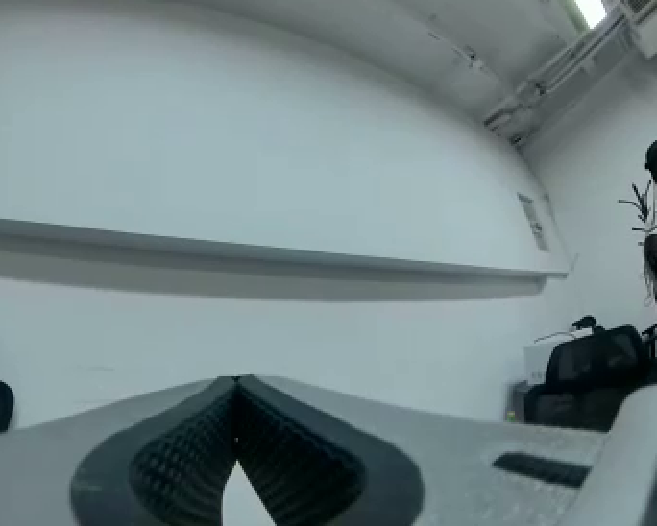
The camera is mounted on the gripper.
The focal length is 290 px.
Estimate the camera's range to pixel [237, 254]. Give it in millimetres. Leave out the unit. 1040
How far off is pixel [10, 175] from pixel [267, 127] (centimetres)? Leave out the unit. 107.5
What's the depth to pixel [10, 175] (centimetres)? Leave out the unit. 53.9
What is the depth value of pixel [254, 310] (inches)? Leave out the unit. 42.5
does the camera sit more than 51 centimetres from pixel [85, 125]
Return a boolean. true
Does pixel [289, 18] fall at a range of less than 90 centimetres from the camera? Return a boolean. false
